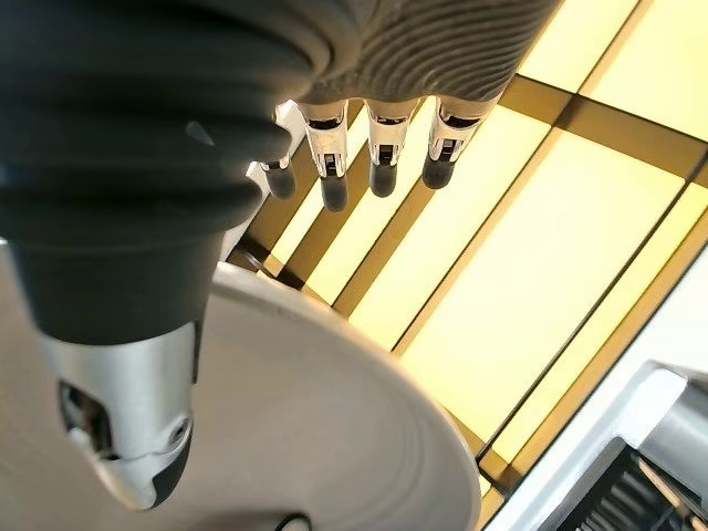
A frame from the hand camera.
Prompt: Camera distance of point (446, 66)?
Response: 76 millimeters.

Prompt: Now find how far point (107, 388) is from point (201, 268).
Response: 29 millimeters.

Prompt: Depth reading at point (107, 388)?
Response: 65 millimeters.

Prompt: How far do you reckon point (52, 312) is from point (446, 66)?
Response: 89 millimeters.

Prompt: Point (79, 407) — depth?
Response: 67 millimeters.

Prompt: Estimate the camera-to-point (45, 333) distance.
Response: 61 millimeters.

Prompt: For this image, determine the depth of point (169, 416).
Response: 75 millimeters.

